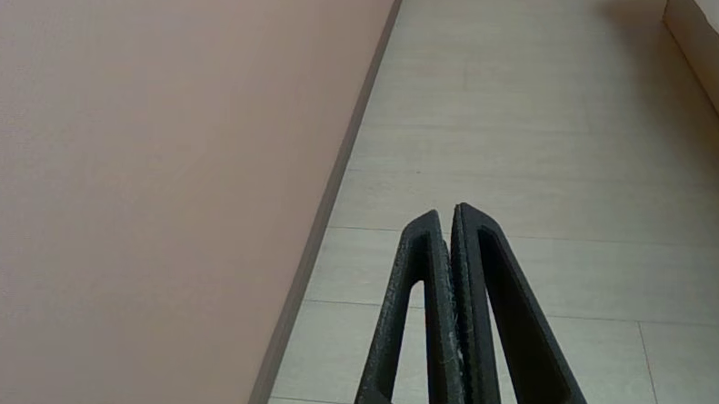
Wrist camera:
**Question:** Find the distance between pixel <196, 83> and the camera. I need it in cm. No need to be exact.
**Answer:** 62cm

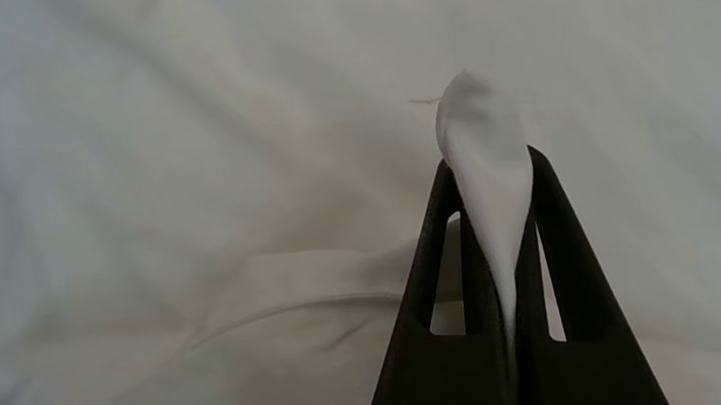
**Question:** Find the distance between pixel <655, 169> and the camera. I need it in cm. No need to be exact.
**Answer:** 20cm

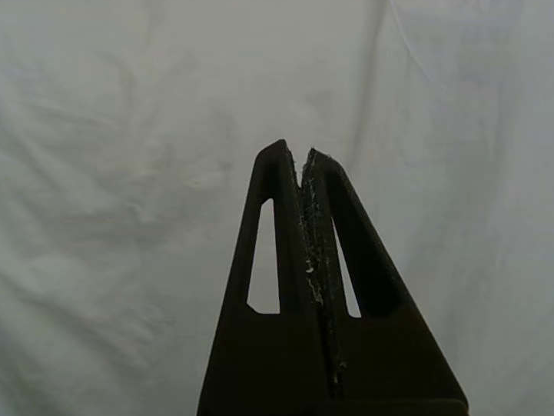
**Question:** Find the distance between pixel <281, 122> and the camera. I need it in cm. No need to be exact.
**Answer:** 31cm

